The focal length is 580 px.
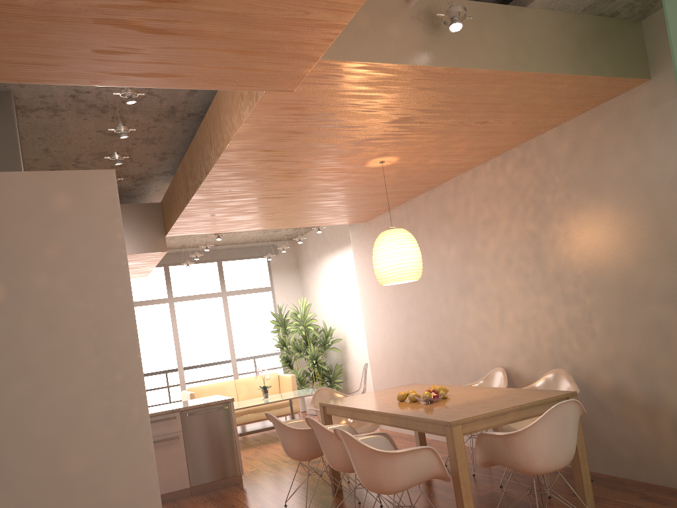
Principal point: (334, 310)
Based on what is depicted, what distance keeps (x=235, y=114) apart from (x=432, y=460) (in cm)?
248

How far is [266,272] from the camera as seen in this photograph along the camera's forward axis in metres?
11.8

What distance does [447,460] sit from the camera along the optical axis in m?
5.58

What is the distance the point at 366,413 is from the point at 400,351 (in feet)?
9.43

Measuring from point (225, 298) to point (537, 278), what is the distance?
744 cm

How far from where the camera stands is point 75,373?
2370 millimetres

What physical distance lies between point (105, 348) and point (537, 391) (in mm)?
2973

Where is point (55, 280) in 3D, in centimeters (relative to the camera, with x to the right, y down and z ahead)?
(-113, -12, 237)

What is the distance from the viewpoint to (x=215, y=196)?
5229 millimetres

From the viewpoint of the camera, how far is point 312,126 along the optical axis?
3815 mm

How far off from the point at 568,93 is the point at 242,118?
7.15 ft

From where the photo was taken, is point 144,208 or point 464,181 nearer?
point 464,181

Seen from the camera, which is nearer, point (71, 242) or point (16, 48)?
point (16, 48)

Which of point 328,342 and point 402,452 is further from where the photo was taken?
point 328,342

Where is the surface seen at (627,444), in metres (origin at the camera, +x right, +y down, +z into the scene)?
(2.22, 1.01, 4.41)

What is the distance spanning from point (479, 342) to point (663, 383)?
1985 millimetres

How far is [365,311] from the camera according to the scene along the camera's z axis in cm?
805

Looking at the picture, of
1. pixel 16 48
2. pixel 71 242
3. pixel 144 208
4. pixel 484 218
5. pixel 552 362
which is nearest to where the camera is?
pixel 16 48

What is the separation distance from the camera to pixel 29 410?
2.29 metres

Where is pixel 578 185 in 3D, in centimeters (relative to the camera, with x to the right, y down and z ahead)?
(190, -97, 453)

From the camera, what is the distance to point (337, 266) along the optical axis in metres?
10.4

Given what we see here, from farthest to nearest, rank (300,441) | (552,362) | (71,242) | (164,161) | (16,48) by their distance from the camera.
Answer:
(164,161) > (552,362) > (300,441) > (71,242) > (16,48)

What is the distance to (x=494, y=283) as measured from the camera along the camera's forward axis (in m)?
5.56
